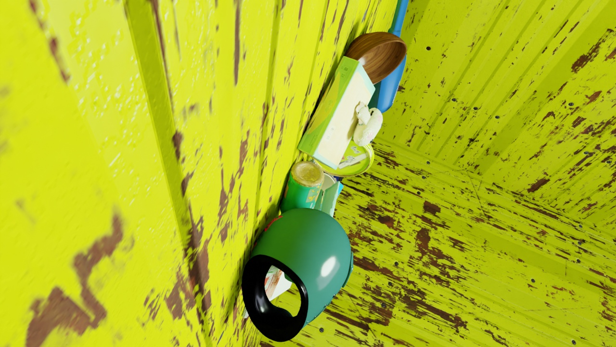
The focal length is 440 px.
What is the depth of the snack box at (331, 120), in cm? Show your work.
Opposite edges: (360, 62), (313, 158)
True size ≈ 21.1 cm
Apparent size = sqrt((360 - 313)^2 + (158 - 62)^2) = 107 px
Distance from the camera = focal length * true size / apparent size = 440 * 21.1 / 107 = 86.8 cm
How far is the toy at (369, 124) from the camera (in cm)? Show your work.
Opposite edges: (362, 102), (359, 146)
True size ≈ 9.0 cm
Apparent size = sqrt((362 - 359)^2 + (146 - 102)^2) = 44 px
Distance from the camera = focal length * true size / apparent size = 440 * 9.0 / 44 = 90.0 cm
